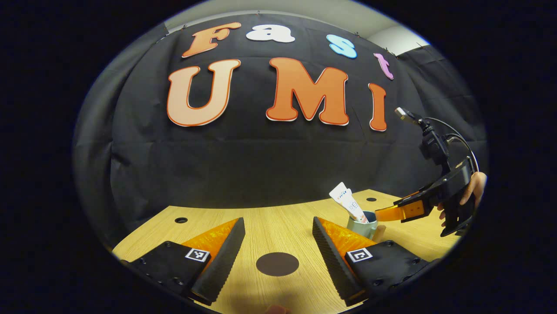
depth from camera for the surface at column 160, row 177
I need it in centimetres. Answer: 44.8
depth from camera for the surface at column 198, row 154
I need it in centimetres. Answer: 46.5
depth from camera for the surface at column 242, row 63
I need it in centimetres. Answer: 42.1
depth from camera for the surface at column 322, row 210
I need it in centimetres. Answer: 55.0
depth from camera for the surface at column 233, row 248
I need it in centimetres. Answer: 9.7
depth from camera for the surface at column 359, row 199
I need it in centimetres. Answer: 60.8
